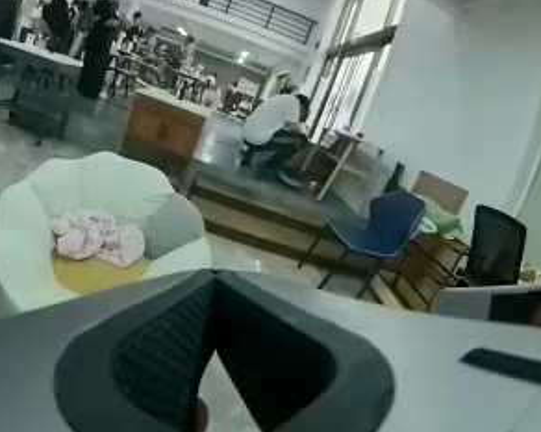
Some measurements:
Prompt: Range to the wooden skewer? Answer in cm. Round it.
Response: No wooden skewer in this image

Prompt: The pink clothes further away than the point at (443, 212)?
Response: No

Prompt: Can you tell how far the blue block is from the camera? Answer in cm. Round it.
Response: No blue block in this image

